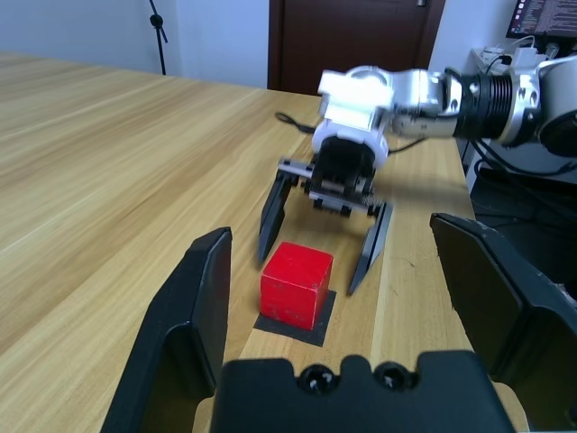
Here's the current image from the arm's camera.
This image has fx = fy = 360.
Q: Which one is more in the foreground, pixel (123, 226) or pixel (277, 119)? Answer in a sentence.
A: Measured from the camera, the closer of pixel (123, 226) and pixel (277, 119) is pixel (123, 226).
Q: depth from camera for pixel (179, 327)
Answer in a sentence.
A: The camera sees pixel (179, 327) at a depth of 0.075 m.
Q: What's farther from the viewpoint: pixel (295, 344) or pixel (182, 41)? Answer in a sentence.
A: In terms of distance to the camera, between pixel (295, 344) and pixel (182, 41) the larger belongs to pixel (182, 41).
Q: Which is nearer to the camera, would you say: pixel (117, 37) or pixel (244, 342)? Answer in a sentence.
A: Out of pixel (117, 37) and pixel (244, 342), closest to the camera is pixel (244, 342).
